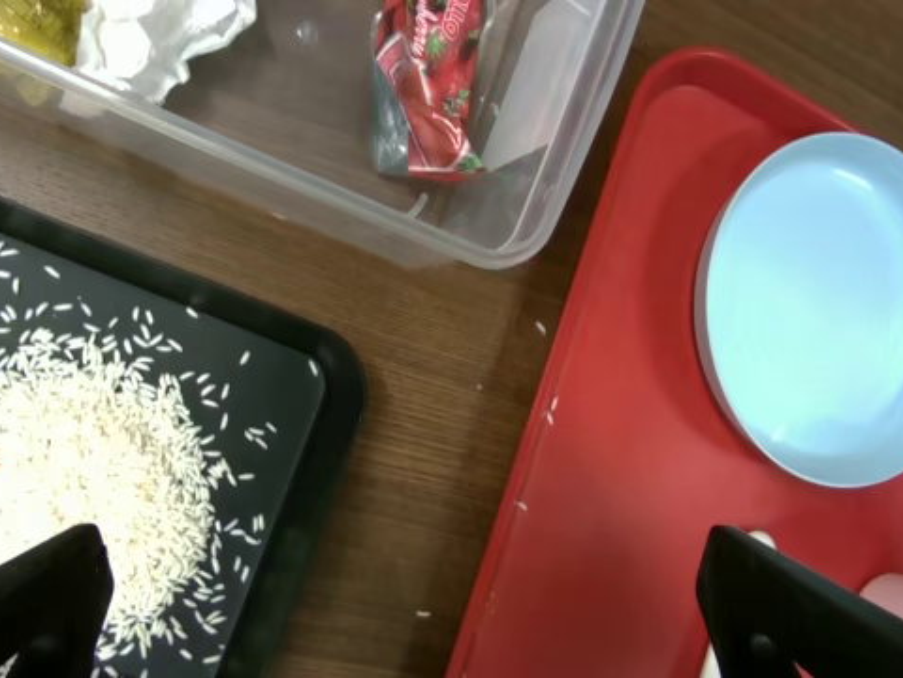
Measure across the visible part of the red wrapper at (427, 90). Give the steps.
True span ≈ 4.2 cm
Edge pixels: (375, 90), (471, 90)
Span in the image = 471 − 375 = 96 px
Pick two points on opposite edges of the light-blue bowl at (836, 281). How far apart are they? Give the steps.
True span ≈ 18.8 cm
Edge pixels: (838, 134), (838, 486)
Span in the image = 486 − 134 = 352 px
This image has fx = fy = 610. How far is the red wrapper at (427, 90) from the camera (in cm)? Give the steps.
Depth = focal length × true span / span in the image = 610 × 4.2 / 96 = 26.7 cm
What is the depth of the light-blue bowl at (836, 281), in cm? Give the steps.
Depth = focal length × true span / span in the image = 610 × 18.8 / 352 = 32.6 cm
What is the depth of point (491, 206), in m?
0.231
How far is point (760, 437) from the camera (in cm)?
31.9
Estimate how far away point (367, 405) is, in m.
0.271
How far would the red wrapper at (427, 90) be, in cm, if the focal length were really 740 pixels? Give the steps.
Depth = focal length × true span / span in the image = 740 × 4.2 / 96 = 32.4 cm
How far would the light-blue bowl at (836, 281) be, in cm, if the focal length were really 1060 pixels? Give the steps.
Depth = focal length × true span / span in the image = 1060 × 18.8 / 352 = 56.6 cm
